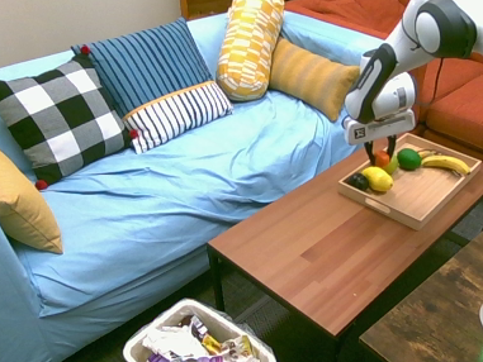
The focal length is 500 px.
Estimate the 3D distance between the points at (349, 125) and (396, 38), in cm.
35.6
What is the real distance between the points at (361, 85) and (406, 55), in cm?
15.0
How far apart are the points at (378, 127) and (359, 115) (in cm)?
19.7
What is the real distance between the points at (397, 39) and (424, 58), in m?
0.07
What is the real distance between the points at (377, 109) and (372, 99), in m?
0.04
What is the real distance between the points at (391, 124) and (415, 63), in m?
0.35
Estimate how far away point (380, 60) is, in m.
1.07
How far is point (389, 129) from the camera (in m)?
1.39
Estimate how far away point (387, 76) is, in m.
1.07
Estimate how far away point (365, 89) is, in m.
1.14
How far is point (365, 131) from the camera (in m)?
1.37
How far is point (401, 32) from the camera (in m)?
1.02
